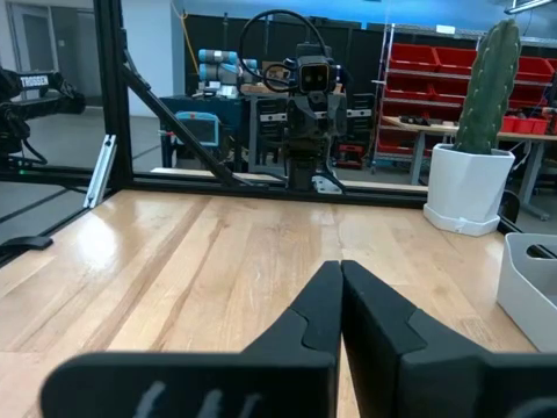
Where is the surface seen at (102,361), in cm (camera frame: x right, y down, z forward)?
(-1.7, 1.4, 3.6)

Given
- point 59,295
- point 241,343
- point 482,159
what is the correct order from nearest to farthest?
point 241,343 → point 59,295 → point 482,159

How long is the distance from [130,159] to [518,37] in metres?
0.707

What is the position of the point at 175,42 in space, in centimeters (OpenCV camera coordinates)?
(-120.5, -196.3, 450.6)

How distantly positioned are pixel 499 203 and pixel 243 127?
244.6cm

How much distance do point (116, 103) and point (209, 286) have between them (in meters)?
0.434

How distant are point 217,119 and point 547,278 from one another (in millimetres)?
2416

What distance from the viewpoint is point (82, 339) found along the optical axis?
1.128ft

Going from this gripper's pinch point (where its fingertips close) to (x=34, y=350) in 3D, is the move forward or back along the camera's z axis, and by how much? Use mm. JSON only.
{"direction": "forward", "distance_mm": 222}

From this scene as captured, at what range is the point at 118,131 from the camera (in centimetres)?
71.5

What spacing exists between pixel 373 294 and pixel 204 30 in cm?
418.7

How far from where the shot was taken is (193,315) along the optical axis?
15.11 inches

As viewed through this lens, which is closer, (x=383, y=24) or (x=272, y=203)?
(x=272, y=203)

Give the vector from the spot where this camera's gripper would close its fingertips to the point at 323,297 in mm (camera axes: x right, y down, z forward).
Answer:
(-8, 0, -29)

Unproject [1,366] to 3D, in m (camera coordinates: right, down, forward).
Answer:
(-0.222, 0.126, 0.312)

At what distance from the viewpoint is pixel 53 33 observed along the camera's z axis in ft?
15.252

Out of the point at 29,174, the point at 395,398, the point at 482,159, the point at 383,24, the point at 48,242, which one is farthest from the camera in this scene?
the point at 383,24

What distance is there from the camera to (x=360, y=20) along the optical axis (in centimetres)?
399.7

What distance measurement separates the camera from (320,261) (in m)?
0.503

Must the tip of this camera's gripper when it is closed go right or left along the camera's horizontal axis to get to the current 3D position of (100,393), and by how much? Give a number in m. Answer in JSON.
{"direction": "left", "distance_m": 0.035}

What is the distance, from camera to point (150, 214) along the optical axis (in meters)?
0.638

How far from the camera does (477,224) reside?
606mm

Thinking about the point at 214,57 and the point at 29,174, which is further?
the point at 214,57

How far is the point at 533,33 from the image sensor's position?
409.3cm

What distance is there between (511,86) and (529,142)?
326.4cm

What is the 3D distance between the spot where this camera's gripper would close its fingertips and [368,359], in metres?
0.036
